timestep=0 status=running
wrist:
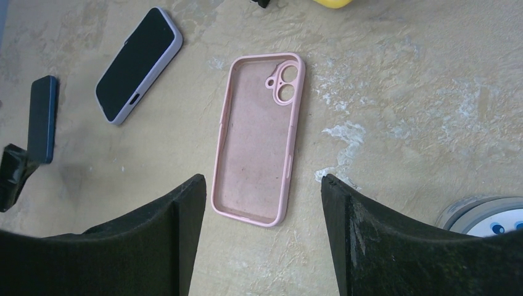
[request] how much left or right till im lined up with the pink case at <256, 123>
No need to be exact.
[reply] Left: 8 millimeters
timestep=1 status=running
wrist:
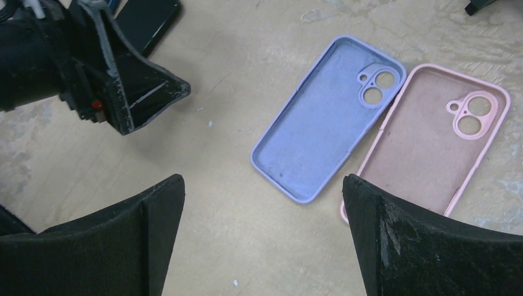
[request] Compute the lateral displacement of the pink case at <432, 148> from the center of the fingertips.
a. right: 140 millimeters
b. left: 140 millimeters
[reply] a
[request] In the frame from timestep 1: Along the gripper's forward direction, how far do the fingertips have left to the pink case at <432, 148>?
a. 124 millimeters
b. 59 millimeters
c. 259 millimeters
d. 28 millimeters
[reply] b
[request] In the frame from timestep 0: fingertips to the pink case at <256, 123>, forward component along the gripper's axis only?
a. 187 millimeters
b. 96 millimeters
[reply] b
